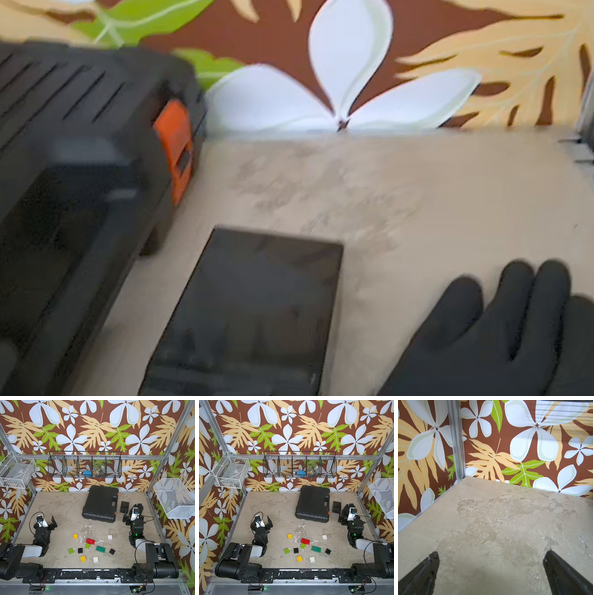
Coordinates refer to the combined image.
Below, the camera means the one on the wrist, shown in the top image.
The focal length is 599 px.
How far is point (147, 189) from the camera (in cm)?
32.1
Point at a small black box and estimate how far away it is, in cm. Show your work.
Pixel: (241, 368)
Edge pixels: (158, 344), (324, 366)
Apparent span = √((324 - 158)² + (366 - 344)²) = 167 px
Real span ≈ 6.8 cm
Depth = focal length × real span / apparent span = 599 × 6.8 / 167 = 24.4 cm
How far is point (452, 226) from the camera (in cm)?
38.5
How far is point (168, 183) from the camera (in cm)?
34.5
